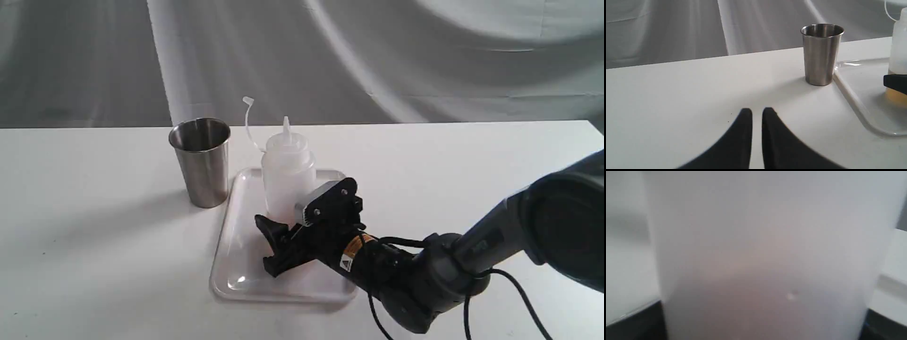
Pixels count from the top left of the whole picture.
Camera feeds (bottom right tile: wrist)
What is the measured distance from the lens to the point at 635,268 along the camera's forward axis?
210 millimetres

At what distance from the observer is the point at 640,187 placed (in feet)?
1.469

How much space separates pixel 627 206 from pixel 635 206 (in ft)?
0.045

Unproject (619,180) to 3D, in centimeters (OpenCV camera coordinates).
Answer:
(-31.3, -16.0, 48.1)

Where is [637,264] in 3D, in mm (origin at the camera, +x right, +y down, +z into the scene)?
(-121, 15, 215)

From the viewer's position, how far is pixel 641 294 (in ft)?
0.587

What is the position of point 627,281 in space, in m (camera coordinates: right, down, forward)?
(-0.117, 0.029, 0.192)

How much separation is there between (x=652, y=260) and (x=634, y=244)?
0.044 meters

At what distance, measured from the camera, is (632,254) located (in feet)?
0.756

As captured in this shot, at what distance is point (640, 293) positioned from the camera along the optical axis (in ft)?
0.594

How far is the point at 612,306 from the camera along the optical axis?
0.543ft

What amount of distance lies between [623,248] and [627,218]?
0.091 meters

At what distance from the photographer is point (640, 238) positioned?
263mm

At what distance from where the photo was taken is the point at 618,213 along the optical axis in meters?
0.326

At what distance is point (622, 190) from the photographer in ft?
1.386
